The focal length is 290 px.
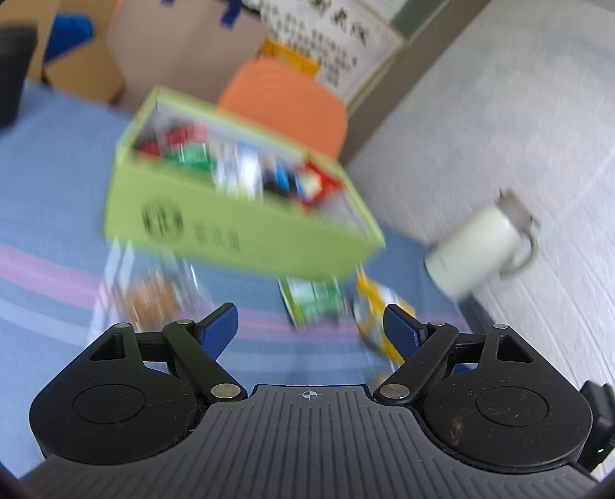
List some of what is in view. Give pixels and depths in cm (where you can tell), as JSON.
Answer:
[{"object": "green box", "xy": [238, 230], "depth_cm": 24.8}, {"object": "blue striped cloth", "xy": [46, 200]}, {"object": "white jug", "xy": [484, 246], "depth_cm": 51.6}, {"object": "brown snack", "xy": [150, 299], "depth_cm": 18.2}]

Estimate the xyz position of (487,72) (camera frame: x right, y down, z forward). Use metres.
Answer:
(0.579, -0.564, 0.701)

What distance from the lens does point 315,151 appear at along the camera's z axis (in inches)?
29.41

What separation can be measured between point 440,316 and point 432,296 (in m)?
0.051

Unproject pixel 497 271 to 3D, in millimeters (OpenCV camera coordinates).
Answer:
(401, 64, 535)

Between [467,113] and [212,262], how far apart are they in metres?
0.876

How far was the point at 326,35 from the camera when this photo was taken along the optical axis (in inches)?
31.75

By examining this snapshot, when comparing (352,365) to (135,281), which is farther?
(352,365)

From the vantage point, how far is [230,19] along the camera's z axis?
1.788 ft

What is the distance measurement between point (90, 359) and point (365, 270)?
0.407m

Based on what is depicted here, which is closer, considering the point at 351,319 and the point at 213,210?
the point at 213,210

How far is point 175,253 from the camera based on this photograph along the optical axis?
0.243m

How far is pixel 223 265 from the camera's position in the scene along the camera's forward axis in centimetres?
27.6

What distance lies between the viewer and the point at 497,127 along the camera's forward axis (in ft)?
2.157

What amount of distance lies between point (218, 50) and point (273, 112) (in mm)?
238

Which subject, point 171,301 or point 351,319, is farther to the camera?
point 351,319

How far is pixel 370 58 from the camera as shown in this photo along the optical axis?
0.895 metres

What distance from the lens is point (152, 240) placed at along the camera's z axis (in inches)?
8.84
